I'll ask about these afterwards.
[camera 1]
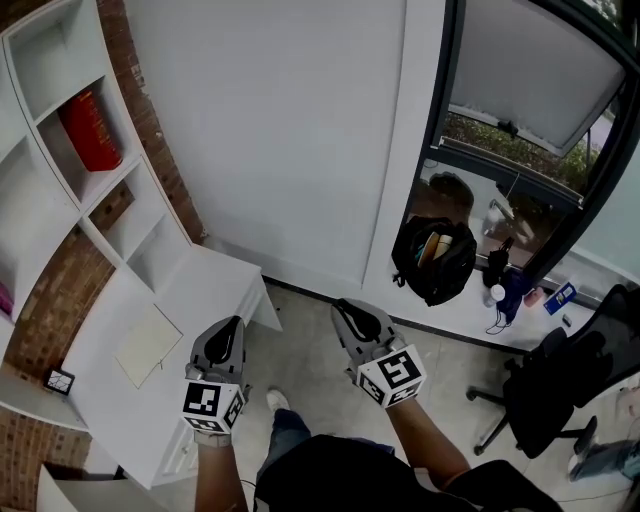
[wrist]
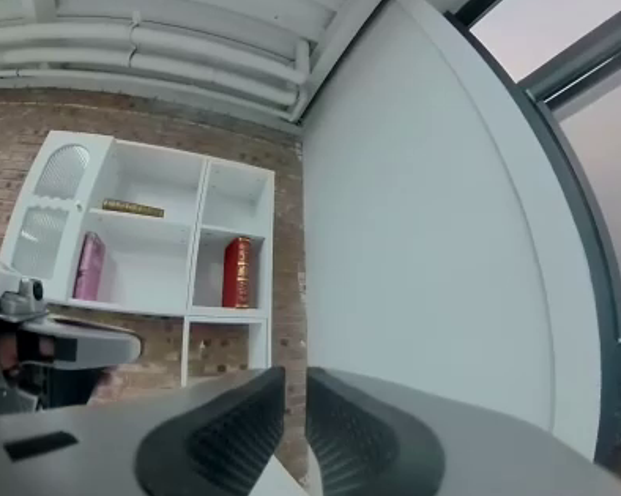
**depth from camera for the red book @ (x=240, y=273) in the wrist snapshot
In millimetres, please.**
About 831 mm

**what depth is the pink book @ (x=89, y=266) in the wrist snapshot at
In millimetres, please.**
About 623 mm

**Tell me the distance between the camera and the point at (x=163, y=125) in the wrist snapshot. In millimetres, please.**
About 1167 mm

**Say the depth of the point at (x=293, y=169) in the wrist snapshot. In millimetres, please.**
About 1510 mm

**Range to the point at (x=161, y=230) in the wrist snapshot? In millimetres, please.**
About 823 mm

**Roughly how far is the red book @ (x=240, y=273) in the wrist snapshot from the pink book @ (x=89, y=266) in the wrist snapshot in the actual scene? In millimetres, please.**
About 537 mm

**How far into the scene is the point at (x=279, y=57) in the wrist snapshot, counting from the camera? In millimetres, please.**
About 1327 mm

